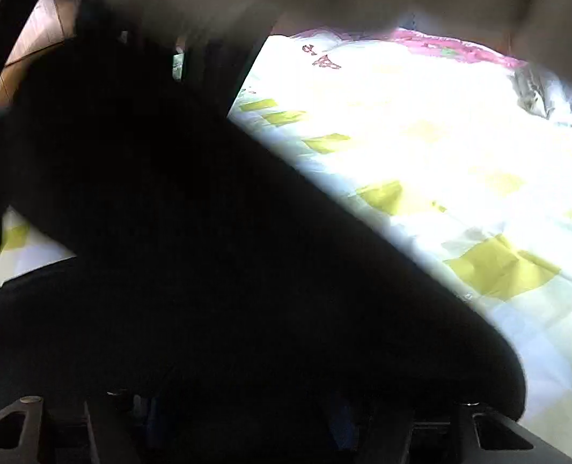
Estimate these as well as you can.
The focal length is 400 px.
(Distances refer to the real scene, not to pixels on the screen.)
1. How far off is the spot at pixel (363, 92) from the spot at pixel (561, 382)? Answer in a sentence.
The direct distance between the spot at pixel (561, 382) and the spot at pixel (363, 92) works out to 49.6 centimeters.
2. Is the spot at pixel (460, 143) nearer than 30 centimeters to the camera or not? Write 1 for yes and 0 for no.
0
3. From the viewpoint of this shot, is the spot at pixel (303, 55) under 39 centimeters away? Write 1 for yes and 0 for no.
0
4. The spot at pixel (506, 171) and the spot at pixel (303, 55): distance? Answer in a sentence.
The actual distance between the spot at pixel (506, 171) and the spot at pixel (303, 55) is close to 61.5 centimeters.
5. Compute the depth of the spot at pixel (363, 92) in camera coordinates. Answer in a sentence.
Along the camera's viewing axis, the spot at pixel (363, 92) is 55.4 centimeters out.
